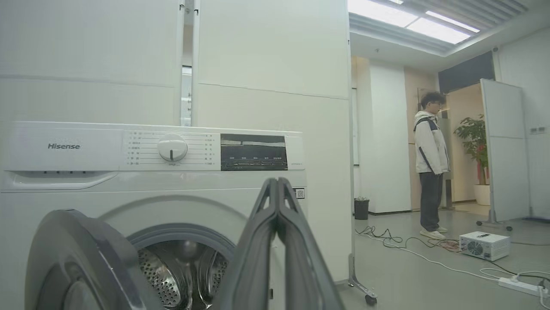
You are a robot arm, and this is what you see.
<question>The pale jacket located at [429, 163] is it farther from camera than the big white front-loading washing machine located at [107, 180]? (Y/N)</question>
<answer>Y</answer>
